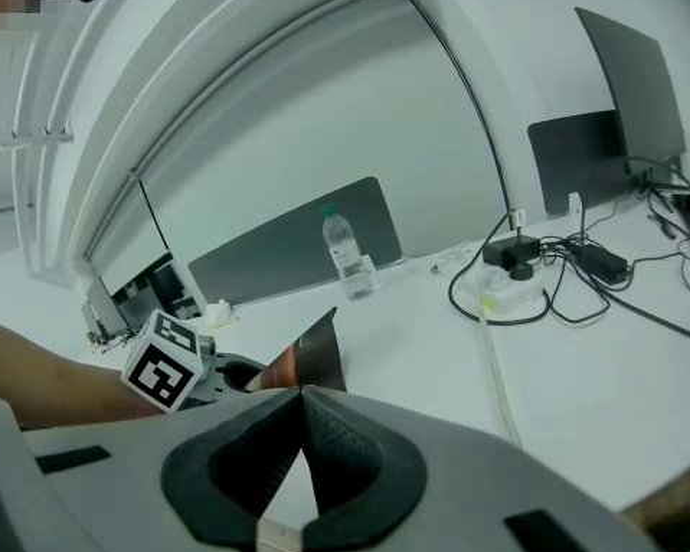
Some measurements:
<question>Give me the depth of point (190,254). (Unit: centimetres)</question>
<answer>Point (190,254) has a depth from the camera of 109.5 centimetres.</answer>
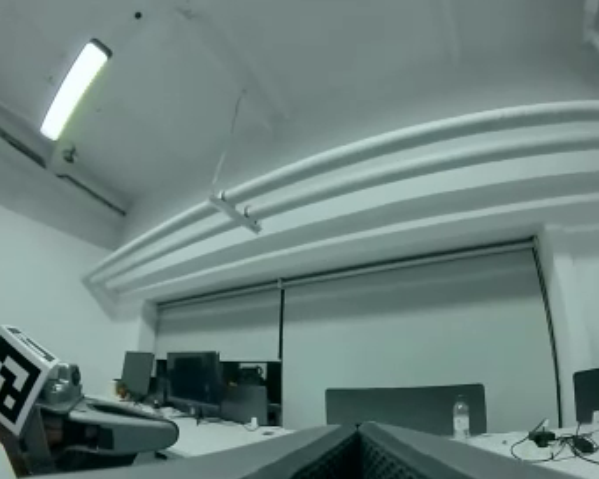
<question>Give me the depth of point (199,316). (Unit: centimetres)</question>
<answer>Point (199,316) has a depth from the camera of 250.1 centimetres.</answer>
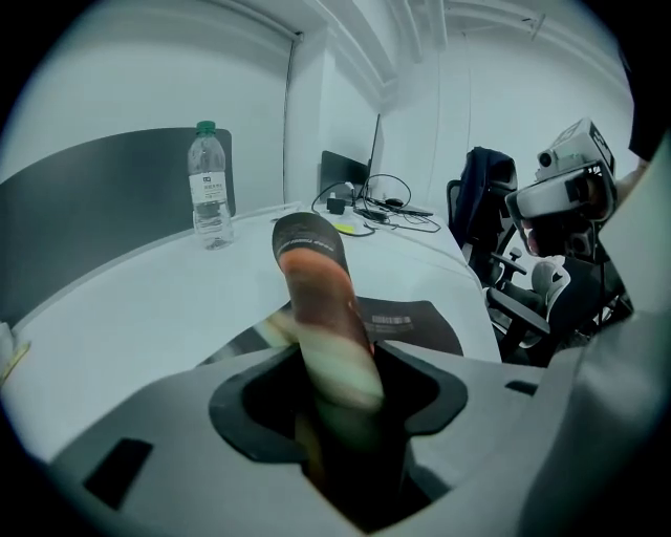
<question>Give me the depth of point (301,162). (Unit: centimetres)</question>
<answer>Point (301,162) has a depth from the camera of 71.8 centimetres.</answer>
